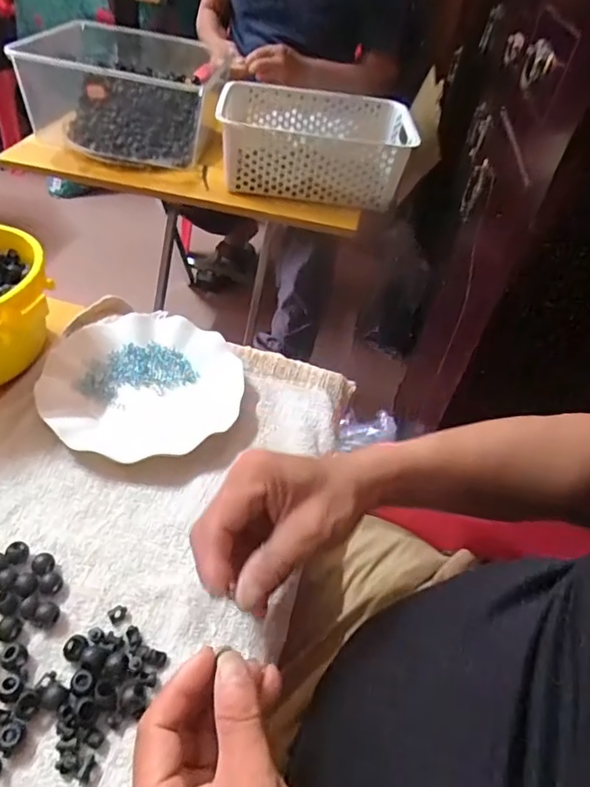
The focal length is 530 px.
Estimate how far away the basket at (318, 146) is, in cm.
90.2
